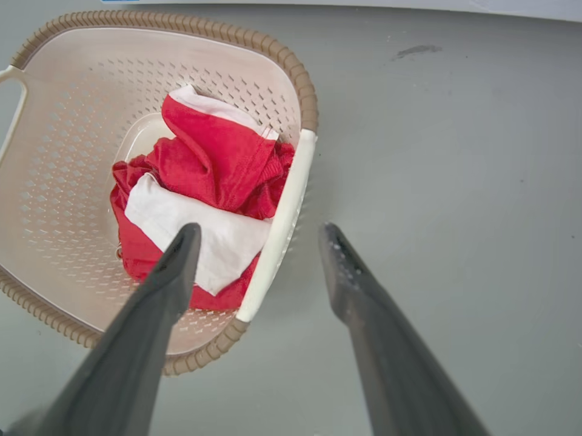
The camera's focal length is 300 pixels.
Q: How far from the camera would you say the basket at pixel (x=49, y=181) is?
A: 31.6 centimetres from the camera.
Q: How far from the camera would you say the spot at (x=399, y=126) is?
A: 33.5 centimetres from the camera.
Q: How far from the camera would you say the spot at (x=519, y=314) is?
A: 29.2 centimetres from the camera.
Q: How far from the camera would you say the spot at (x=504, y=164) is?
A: 31.2 centimetres from the camera.
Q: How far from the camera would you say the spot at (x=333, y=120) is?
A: 34.8 centimetres from the camera.
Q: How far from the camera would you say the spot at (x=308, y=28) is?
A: 36.7 centimetres from the camera.
